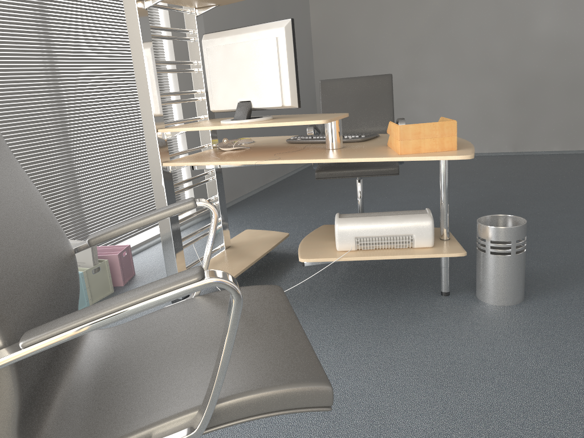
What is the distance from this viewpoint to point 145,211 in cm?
371

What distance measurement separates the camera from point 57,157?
2978 mm

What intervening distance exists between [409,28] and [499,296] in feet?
15.3

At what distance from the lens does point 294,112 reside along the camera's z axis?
608 centimetres

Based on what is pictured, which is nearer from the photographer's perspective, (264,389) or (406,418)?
(264,389)

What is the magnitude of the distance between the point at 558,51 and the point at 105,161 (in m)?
4.93

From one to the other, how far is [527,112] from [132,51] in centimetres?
496

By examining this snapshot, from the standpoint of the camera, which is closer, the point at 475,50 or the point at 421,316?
the point at 421,316

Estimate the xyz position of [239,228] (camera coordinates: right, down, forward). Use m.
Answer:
(-0.41, 0.08, 3.88)

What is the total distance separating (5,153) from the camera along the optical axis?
1079 mm

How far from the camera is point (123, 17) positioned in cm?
345

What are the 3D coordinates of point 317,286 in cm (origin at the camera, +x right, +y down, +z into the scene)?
(13, 35, 267)

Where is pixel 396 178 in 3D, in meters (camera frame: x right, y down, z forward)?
(1.08, -0.42, 5.25)

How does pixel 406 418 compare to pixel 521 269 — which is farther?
pixel 521 269

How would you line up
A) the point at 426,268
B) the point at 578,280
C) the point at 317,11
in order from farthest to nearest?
the point at 317,11, the point at 426,268, the point at 578,280

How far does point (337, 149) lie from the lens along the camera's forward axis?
2309 mm

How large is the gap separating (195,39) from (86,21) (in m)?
0.96

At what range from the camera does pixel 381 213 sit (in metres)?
2.32

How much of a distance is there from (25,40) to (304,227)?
2.12 meters

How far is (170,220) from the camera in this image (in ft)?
8.13

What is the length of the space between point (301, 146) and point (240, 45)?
56cm

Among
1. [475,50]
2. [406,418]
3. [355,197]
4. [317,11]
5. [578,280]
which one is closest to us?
[406,418]

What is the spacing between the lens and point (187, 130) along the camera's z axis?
7.48 ft
